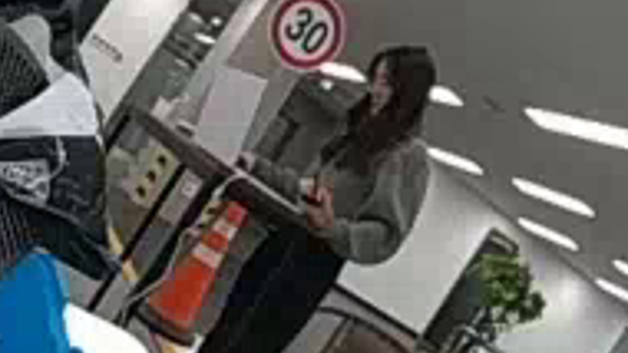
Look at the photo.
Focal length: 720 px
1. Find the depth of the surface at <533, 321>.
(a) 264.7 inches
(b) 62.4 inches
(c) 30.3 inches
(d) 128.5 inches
(a) 264.7 inches
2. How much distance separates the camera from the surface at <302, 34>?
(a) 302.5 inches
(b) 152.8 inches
(b) 152.8 inches
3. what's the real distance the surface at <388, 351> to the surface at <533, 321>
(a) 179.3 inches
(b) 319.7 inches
(a) 179.3 inches
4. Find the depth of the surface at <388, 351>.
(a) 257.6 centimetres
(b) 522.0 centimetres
(a) 257.6 centimetres
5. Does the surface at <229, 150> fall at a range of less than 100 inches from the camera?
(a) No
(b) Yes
(b) Yes
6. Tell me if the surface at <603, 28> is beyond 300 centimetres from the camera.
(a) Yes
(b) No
(a) Yes
